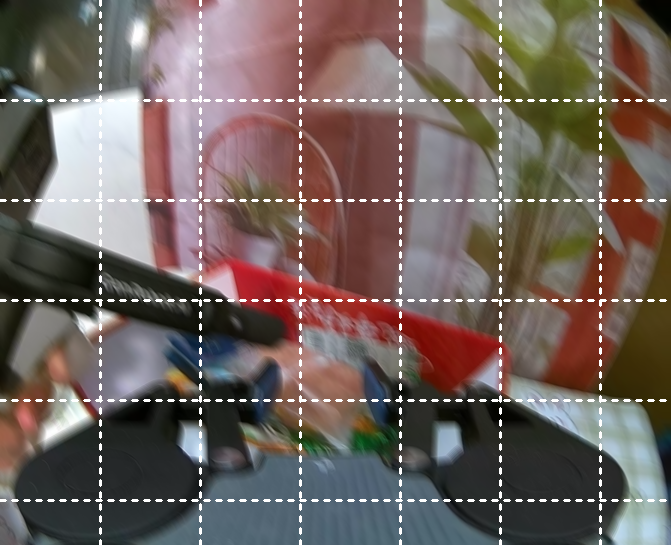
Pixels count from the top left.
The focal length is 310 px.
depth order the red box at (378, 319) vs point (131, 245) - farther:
point (131, 245)
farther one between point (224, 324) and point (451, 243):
point (451, 243)
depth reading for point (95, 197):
887 mm
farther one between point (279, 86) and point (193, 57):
point (193, 57)
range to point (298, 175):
544 mm
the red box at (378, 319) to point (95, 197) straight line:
1126 mm
